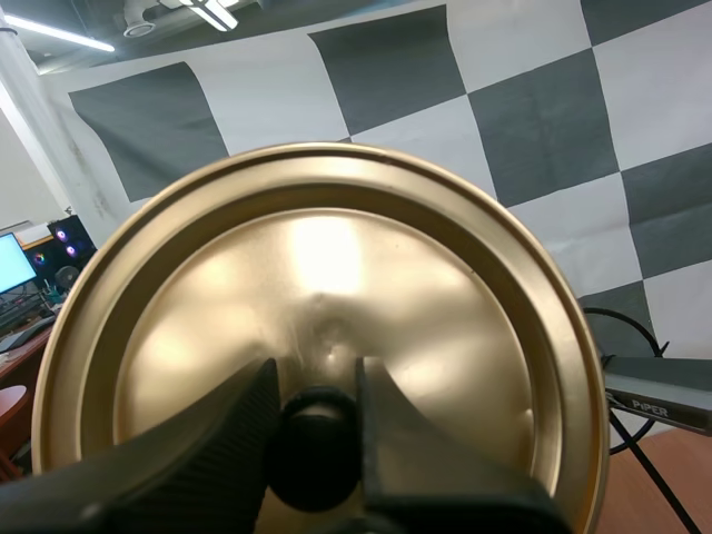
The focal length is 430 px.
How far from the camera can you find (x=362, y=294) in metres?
0.150

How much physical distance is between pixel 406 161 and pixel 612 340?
1.977 feet

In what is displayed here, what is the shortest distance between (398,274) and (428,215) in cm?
2.3

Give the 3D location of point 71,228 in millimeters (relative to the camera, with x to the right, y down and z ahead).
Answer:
(-2546, -326, 3736)

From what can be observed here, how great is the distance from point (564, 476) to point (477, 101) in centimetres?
50.4

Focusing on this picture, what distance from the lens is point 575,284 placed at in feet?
1.985

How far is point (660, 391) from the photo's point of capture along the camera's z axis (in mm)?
332

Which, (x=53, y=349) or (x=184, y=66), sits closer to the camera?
(x=53, y=349)

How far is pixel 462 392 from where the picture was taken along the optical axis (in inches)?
5.74

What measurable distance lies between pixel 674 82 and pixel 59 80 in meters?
0.770

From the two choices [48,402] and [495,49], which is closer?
[48,402]

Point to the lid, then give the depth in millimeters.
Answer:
(335, 279), 151 millimeters

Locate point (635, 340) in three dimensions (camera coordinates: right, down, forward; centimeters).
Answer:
(39.2, 10.8, 61.8)

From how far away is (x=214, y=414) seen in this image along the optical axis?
0.087 m

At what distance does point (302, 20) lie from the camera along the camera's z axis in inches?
20.36

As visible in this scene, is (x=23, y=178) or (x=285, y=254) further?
(x=23, y=178)

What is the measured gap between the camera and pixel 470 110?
55.3 cm

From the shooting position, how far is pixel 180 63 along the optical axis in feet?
1.766
